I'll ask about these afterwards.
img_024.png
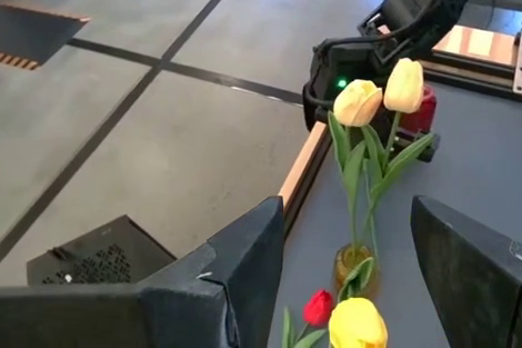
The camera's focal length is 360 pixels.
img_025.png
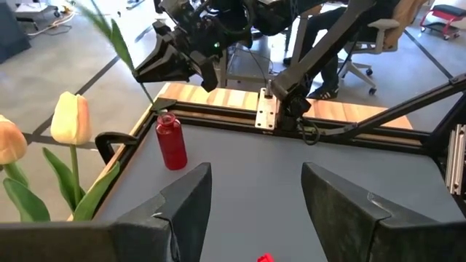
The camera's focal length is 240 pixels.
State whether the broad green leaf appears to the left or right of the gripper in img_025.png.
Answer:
left
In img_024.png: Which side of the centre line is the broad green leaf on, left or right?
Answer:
right
